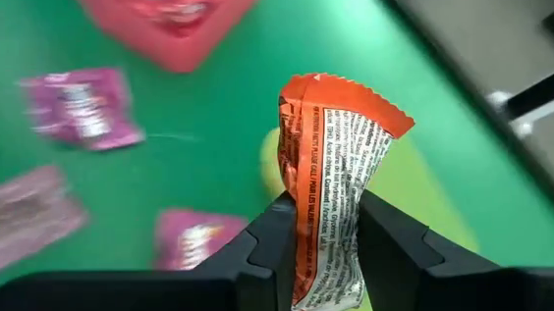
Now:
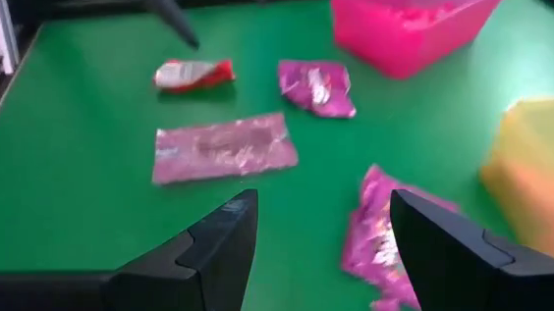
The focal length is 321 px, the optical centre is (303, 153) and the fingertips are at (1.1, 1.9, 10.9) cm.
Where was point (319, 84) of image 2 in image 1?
[90, 111]
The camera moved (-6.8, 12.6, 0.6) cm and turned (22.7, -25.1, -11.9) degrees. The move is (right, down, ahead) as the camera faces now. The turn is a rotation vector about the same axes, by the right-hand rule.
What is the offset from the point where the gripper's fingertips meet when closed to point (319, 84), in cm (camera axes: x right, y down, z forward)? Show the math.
In image 1: (90, 111)
Lens distortion: small
With the camera's turn undone = (90, 111) rotated by (-22.7, 25.1, 11.9) degrees = (253, 214)
Parallax in y = 214 − 84 = 130 px
Pixels from centre = 214 − 153 = 61 px
Depth = (focal length × move down − pixels from centre × move ahead) ÷ parallax = (321 × 12.6 − 61 × 0.6) ÷ 130 = (4044.6 − 36.6) ÷ 130 = 4008 ÷ 130 = 30.8 cm
Right of the camera = (x − centre x) × depth ÷ focal length = (319 − 303) × 30.8 ÷ 321 = 1.5 cm
Down from the camera = (y − centre y) × depth ÷ focal length = (84 − 153) × 30.8 ÷ 321 = -6.6 cm
Offset = (right, down, depth) − fingertips = (1.5, -6.6, 30.8) − (1.1, 1.9, 10.9) = (0.4, -8.5, 19.9) cm
Would closing now pinch that exact spot? no
